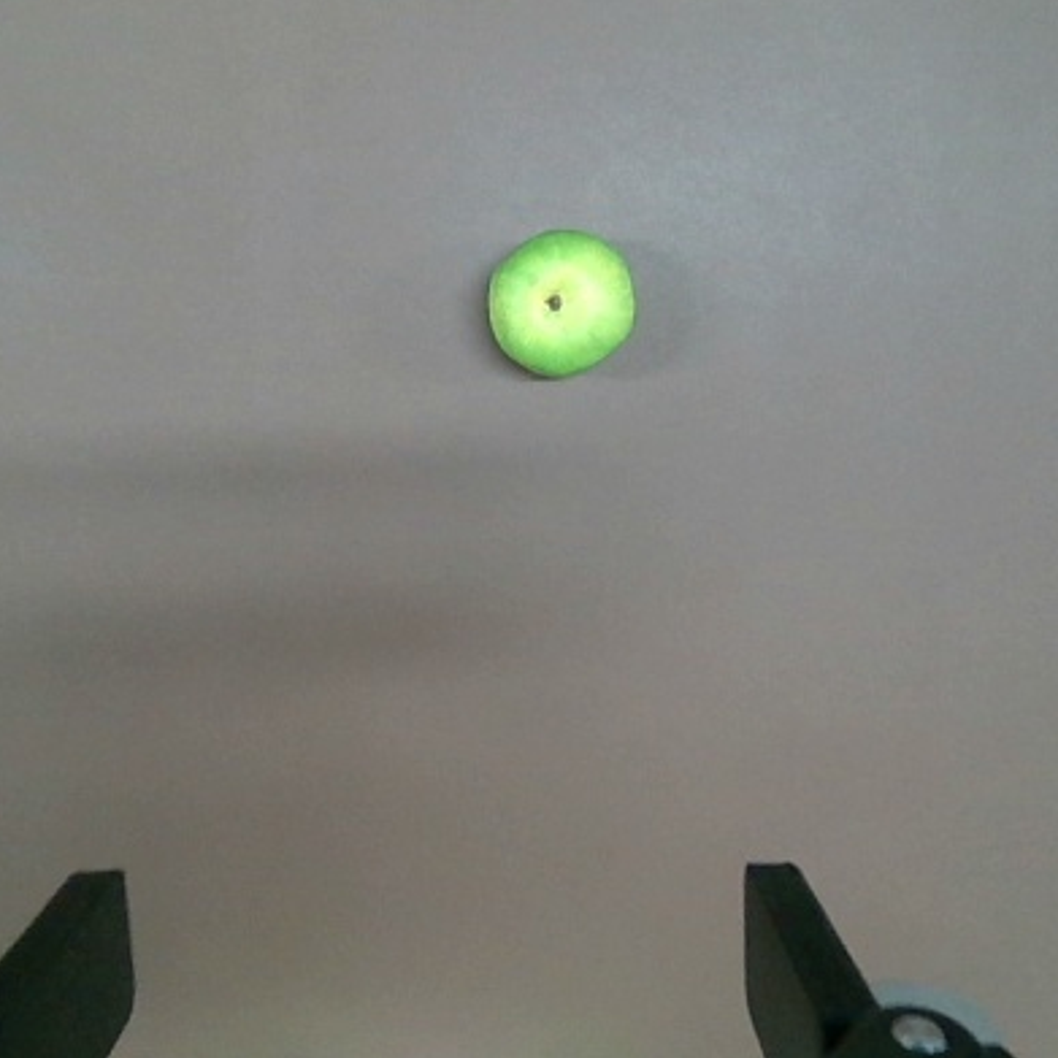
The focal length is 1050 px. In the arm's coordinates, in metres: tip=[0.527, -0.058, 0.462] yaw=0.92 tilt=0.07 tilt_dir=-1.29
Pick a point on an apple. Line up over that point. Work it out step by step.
Apple: pixel (564, 285)
Going straight down, the gripper lands at: (514, 470)
Offset right in the image ≈ 0.028 m
Offset up in the image ≈ 0.105 m
Image right, in the arm's axes = (cos(yaw), sin(yaw)) = (cos(0.92), sin(0.92)) = (0.606, 0.796)
Image up, in the arm's axes = (-sin(yaw), cos(yaw)) = (-0.796, 0.606)
Move = offset right × image right + offset up × image up = 0.028 × (0.606, 0.796) + 0.105 × (-0.796, 0.606) = (-0.067, 0.086) m
Target = tip + move = (0.527, -0.058) + (-0.067, 0.086) = (0.460, 0.028) m
Length of the move = √((-0.067)² + 0.086²) = 0.109 m
Lined up already (within 0.02 m)? 0.109 ≥ 0.02, so no
